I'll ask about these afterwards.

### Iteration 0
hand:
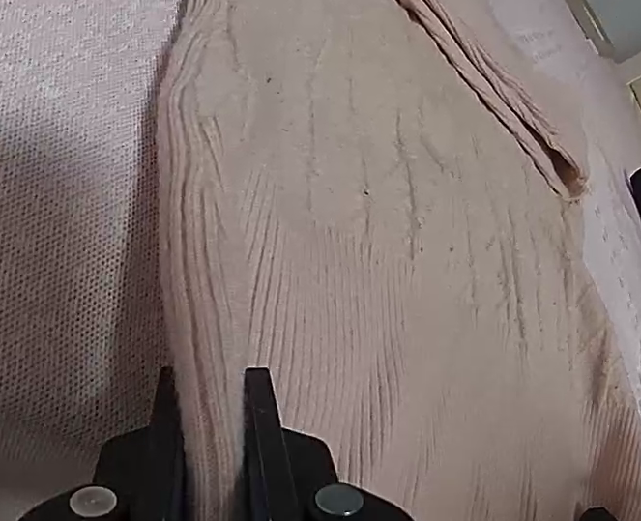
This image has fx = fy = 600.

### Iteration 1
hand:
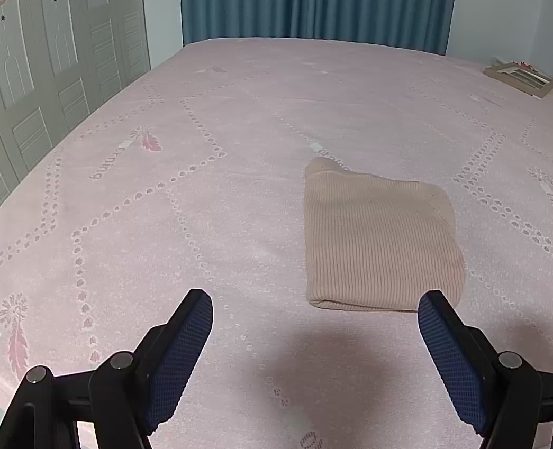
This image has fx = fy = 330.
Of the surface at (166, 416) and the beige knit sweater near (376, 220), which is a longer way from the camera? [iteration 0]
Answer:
The beige knit sweater near (376, 220)
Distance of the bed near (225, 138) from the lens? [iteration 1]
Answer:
71.6cm
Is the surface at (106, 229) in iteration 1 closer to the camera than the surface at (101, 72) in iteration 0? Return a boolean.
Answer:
False
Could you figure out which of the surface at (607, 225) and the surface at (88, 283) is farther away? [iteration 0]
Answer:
The surface at (607, 225)
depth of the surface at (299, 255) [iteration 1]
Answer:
45.5cm
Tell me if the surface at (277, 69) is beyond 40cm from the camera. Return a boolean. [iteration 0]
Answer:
False
